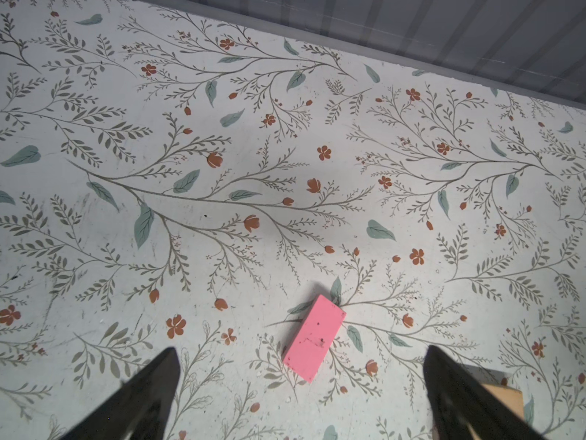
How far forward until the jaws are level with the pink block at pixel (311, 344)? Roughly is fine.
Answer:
approximately 8 centimeters
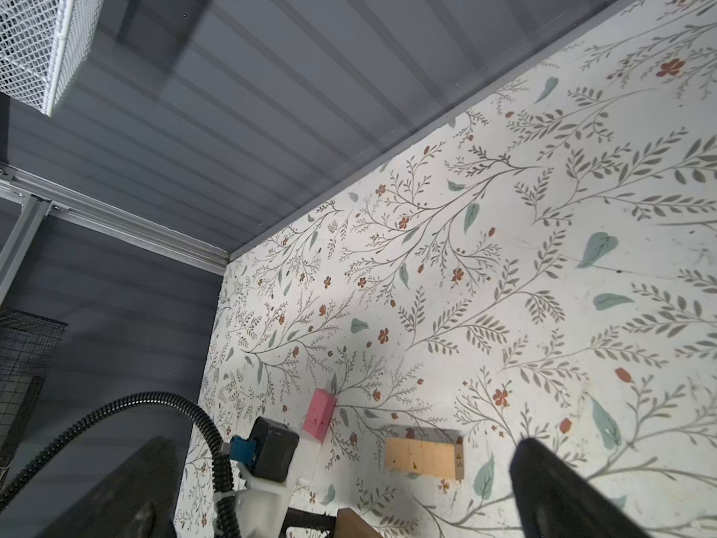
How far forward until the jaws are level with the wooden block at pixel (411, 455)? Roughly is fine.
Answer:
approximately 14 centimeters
